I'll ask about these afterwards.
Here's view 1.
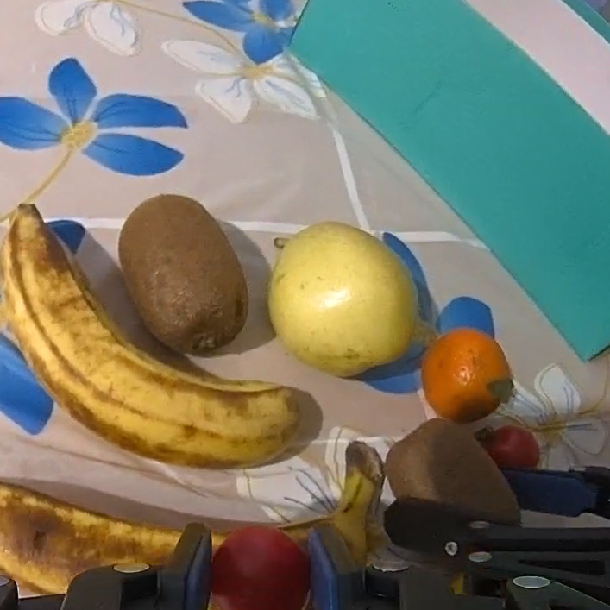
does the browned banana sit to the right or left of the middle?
Left.
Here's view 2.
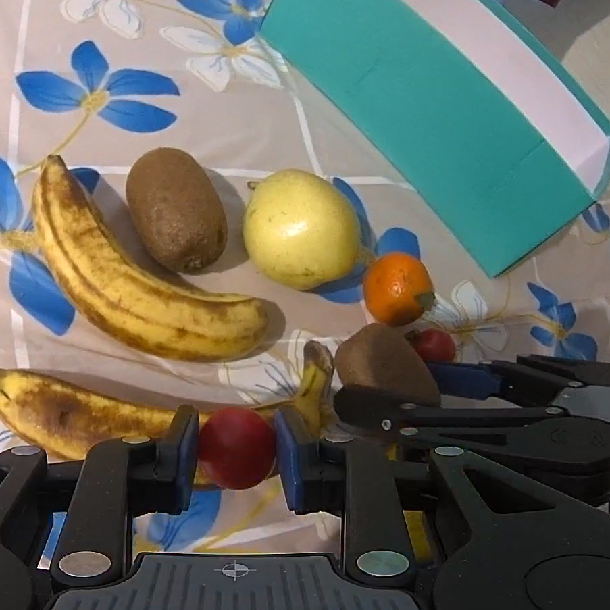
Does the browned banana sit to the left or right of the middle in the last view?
Left.
